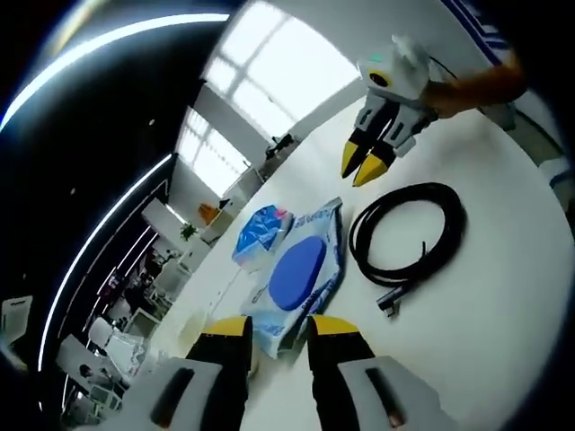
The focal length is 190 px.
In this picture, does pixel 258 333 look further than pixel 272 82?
No

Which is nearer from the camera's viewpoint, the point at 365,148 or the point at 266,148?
the point at 365,148

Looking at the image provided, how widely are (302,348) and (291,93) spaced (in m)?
2.621

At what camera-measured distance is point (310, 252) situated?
25.5 cm

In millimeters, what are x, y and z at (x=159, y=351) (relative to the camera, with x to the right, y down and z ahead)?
(-132, 132, 135)

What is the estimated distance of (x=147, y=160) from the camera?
3.245 m

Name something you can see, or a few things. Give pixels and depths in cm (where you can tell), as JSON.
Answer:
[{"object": "blue oval lid", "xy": [301, 274], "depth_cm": 23.6}, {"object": "coiled black cable", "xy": [409, 238]}, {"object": "small blue tissue pack", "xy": [260, 233], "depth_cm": 36.3}, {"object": "white table", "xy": [467, 341]}]

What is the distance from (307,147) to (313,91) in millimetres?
1444

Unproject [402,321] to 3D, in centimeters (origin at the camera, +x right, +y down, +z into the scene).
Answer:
(9.3, 7.4, 11.5)

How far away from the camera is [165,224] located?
4.338m

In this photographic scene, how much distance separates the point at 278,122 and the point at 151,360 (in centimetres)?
283.2

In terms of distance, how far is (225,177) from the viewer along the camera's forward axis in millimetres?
3864

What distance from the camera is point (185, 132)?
10.960ft

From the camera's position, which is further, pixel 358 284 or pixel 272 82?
pixel 272 82

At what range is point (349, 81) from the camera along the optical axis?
5.238 feet

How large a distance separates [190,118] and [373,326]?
162.36 inches

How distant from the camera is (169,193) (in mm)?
4973

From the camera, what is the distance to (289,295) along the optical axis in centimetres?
22.1
